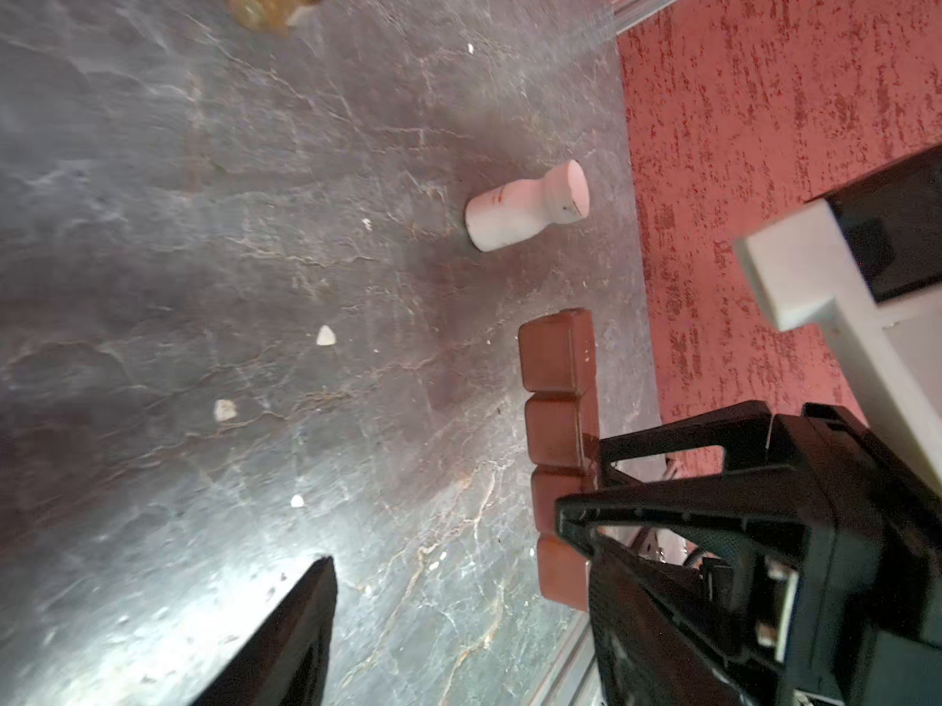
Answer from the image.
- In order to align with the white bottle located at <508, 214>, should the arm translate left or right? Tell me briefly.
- Right, judging by the image.
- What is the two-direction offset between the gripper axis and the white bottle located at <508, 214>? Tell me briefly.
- Move 3.1 centimetres right and 4.8 centimetres up.
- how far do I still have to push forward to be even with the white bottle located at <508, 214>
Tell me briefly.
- Around 19.2 centimetres forward.
